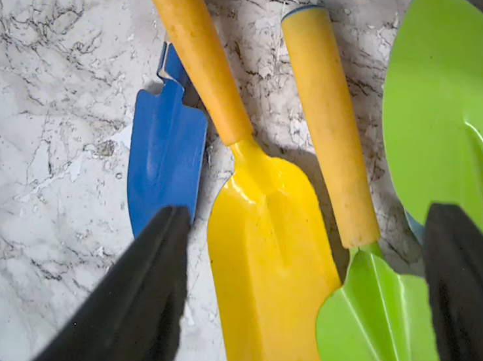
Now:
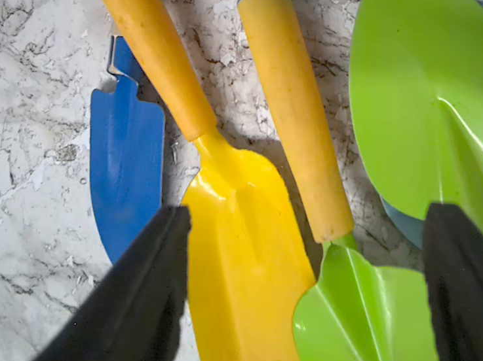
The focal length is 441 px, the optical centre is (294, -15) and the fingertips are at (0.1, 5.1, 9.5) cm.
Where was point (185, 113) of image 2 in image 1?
[224, 119]
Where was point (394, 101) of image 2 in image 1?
[423, 122]
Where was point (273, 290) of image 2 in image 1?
[297, 291]
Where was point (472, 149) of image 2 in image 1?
out of view
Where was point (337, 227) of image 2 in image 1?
[364, 235]
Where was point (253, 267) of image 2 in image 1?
[279, 269]
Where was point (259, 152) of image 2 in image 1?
[291, 160]
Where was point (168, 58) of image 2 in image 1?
[214, 67]
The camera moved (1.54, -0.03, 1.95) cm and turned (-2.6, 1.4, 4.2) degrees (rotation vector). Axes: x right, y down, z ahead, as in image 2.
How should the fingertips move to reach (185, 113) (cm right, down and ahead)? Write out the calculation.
Match in image 1: (224, 119)
Lens distortion: small
With the camera's turn undone = (224, 119) rotated by (2.6, -1.4, -4.2) degrees = (223, 103)
Shift in x = 223 - 185 = 38 px
Pixels from centre = 223 - 294 = -71 px
Depth = (focal length * move right - pixels from centre * move ahead) / shift = (441 * 1.54 - (-71) * 1.95) / 38 = (679.14 - (-138.45)) / 38 = 817.59 / 38 = 21.5 cm
Right of the camera ≈ -5.3 cm
Down from the camera ≈ 5.8 cm
From the fingertips = (right, down, depth) - fingertips = (-5.3, 5.8, 21.5) - (0.1, 5.1, 9.5) = (-5.4, 0.7, 12.0) cm
Between the fingers? no
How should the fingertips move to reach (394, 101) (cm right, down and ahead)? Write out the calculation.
Match in image 1: (423, 122)
Lens distortion: small
With the camera's turn undone = (423, 122) rotated by (2.6, -1.4, -4.2) degrees = (419, 90)
Shift in x = 419 - 394 = 25 px
Pixels from centre = 419 - 294 = 125 px
Depth = (focal length * move right - pixels from centre * move ahead) / shift = (441 * 1.54 - 125 * 1.95) / 25 = (679.14 - 243.75) / 25 = 435.39 / 25 = 17.4 cm
Right of the camera ≈ 3.9 cm
Down from the camera ≈ 4.3 cm
From the fingertips = (right, down, depth) - fingertips = (3.9, 4.3, 17.4) - (0.1, 5.1, 9.5) = (3.8, -0.8, 7.9) cm
Between the fingers? no
